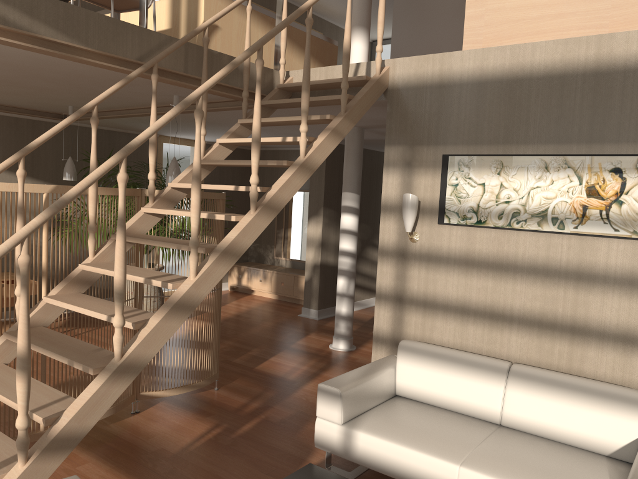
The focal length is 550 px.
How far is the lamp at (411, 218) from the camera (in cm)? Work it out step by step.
Opposite edges: (411, 193), (410, 241)
Real size ≈ 34.5 cm
Apparent size = √((411 − 410)² + (241 − 193)²) = 48 px
Distance = focal length × real size / apparent size = 550 × 34.5 / 48 = 395.3 cm
